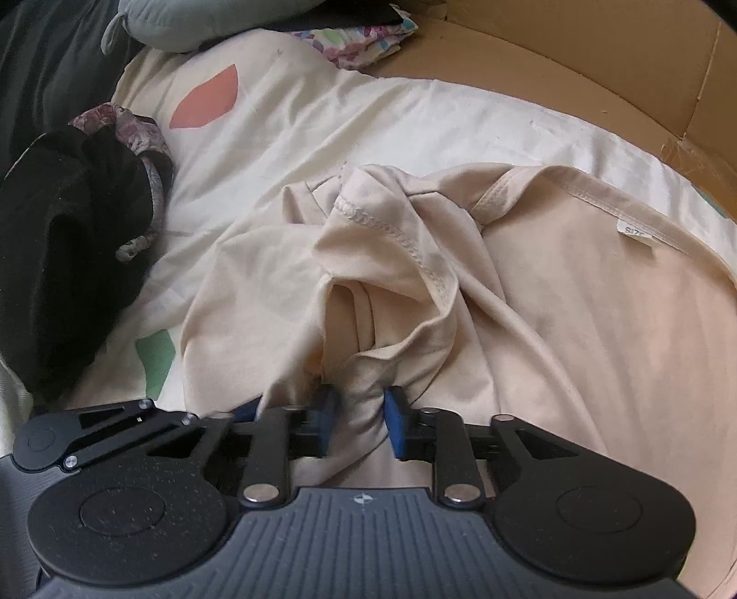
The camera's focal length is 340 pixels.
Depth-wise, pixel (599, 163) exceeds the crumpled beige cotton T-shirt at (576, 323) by 2.1 centimetres.
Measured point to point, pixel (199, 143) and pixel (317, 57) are 13.3 centimetres apart.
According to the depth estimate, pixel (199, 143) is 24.5 centimetres from the camera.
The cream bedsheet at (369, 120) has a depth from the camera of 22.2 centimetres.
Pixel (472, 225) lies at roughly 15.2 centimetres from the camera.
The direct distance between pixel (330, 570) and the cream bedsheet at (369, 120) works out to 25.4 centimetres.
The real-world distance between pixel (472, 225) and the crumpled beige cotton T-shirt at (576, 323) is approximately 6.9 centimetres.
